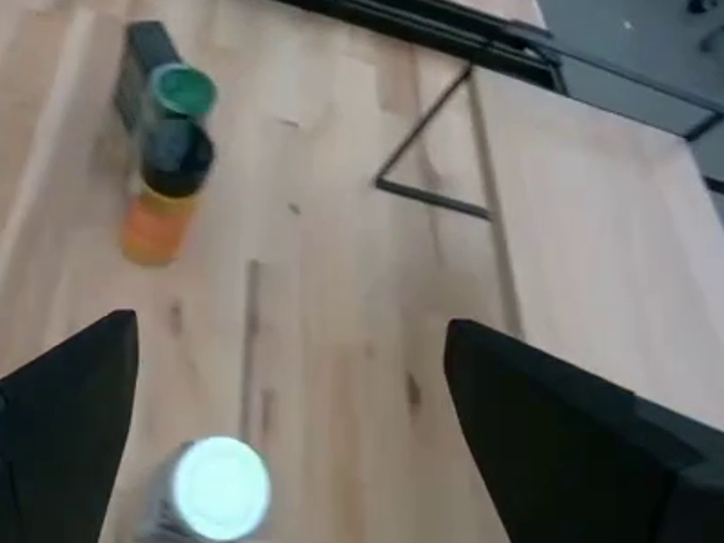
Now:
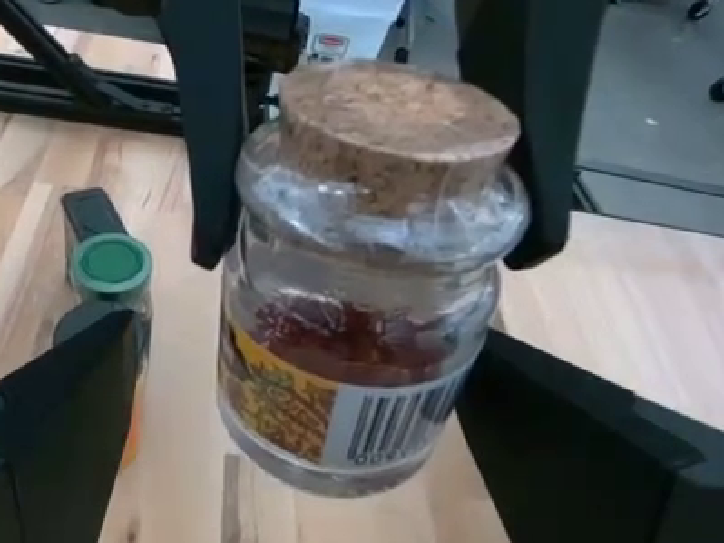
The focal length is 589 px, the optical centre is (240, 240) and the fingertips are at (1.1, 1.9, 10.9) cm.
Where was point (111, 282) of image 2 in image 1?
[187, 106]
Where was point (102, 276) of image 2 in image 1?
[179, 100]
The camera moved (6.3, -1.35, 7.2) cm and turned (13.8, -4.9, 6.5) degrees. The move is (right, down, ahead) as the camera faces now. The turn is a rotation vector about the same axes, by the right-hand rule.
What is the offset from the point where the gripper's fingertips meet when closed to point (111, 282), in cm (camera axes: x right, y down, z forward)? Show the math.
Match in image 1: (187, 106)
Lens distortion: small
Corrected for the turn = (187, 106) rotated by (-13.8, 4.9, -6.5) degrees = (232, 254)
Shift in x = 232 − 111 = 121 px
Pixels from centre = 232 − 240 = -8 px
Depth = (focal length × move right − pixels from centre × move ahead) / shift = (589 × 6.3 − (-8) × 7.2) / 121 = (3710.7 − (-57.6)) / 121 = 3768.3 / 121 = 31.1 cm
Right of the camera = (x − centre x) × depth / focal length = (111 − 240) × 31.1 / 589 = -6.8 cm
Down from the camera = (y − centre y) × depth / focal length = (282 − 240) × 31.1 / 589 = 2.2 cm
From the fingertips = (right, down, depth) − fingertips = (-6.8, 2.2, 31.1) − (1.1, 1.9, 10.9) = (-7.9, 0.3, 20.2) cm
Would the fingertips close on that exact spot? no
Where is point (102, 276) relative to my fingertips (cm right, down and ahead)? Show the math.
Match in image 1: (179, 100)
Lens distortion: small
Corrected for the turn = (179, 100) rotated by (-13.8, 4.9, -6.5) degrees = (224, 249)
Shift in x = 224 − 102 = 122 px
Pixels from centre = 224 − 240 = -16 px
Depth = (focal length × move right − pixels from centre × move ahead) / shift = (589 × 6.3 − (-16) × 7.2) / 122 = (3710.7 − (-115.2)) / 122 = 3825.9 / 122 = 31.4 cm
Right of the camera = (x − centre x) × depth / focal length = (102 − 240) × 31.4 / 589 = -7.4 cm
Down from the camera = (y − centre y) × depth / focal length = (276 − 240) × 31.4 / 589 = 1.9 cm
From the fingertips = (right, down, depth) − fingertips = (-7.4, 1.9, 31.4) − (1.1, 1.9, 10.9) = (-8.5, 0.0, 20.5) cm
Would the fingertips close on that exact spot? no
